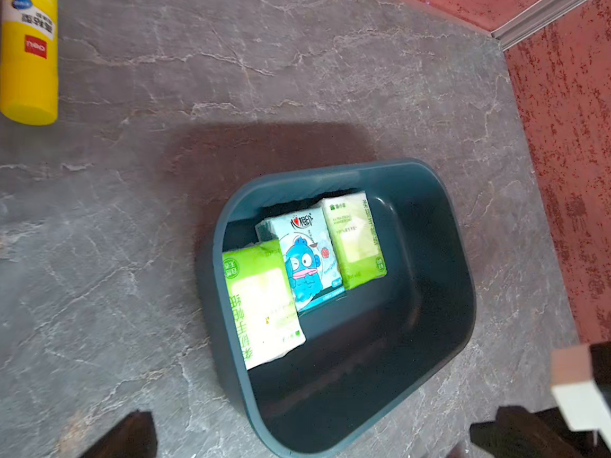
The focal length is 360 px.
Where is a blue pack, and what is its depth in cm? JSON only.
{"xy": [299, 229], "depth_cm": 27.3}
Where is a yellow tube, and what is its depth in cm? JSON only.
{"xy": [27, 92], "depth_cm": 19.1}
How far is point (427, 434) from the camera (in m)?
0.358
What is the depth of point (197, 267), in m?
0.236
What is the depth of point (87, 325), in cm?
20.7
